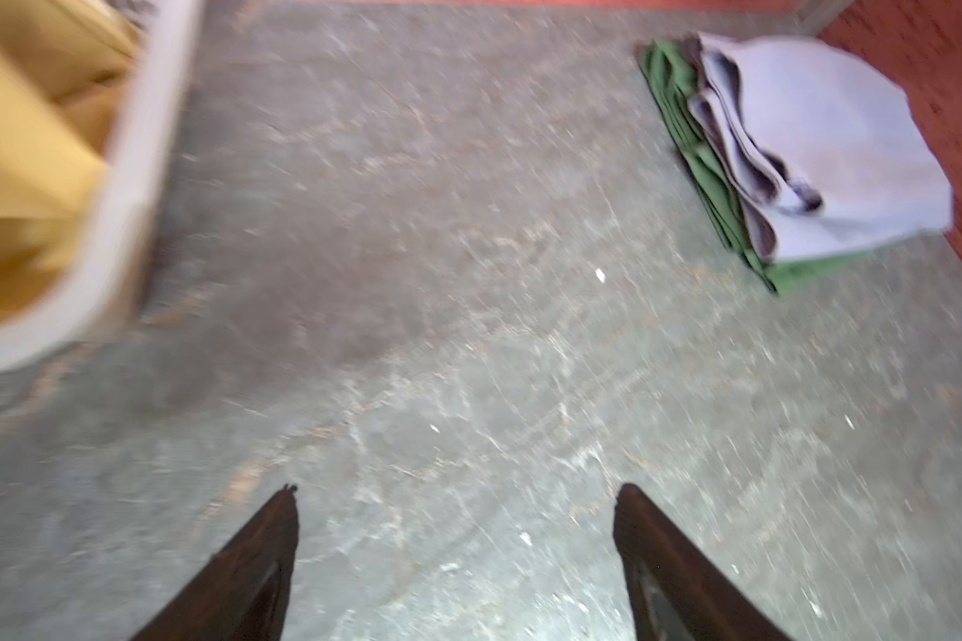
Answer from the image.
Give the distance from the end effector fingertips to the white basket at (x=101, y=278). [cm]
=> 14.3 centimetres.
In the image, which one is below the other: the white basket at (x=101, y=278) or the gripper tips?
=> The gripper tips.
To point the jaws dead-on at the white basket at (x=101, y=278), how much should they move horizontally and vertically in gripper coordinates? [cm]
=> Left: 12.6 centimetres, up: 2.3 centimetres.
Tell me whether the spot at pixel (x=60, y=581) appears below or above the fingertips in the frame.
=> Below.
